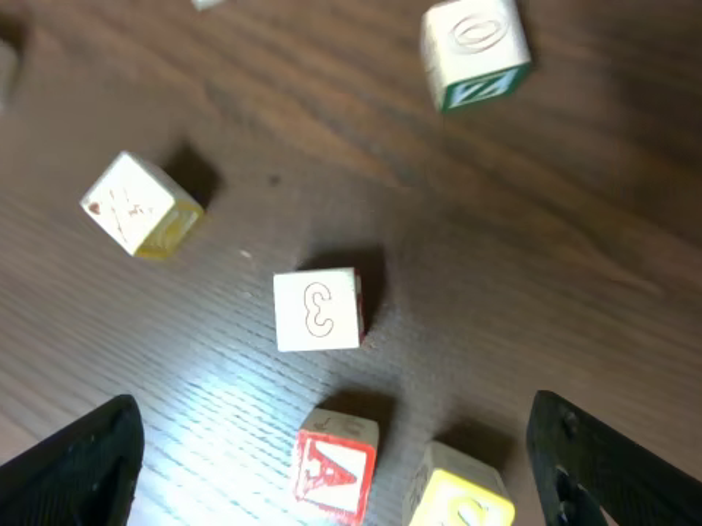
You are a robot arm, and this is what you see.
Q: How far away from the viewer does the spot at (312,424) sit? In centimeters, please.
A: roughly 18.1 centimeters
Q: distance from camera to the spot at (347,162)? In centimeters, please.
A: roughly 20.5 centimeters
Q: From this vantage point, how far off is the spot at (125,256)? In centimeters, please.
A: roughly 21.4 centimeters
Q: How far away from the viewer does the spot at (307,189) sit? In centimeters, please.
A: roughly 20.6 centimeters
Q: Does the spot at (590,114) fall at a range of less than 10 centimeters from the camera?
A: nope
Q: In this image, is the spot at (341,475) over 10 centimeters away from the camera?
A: yep
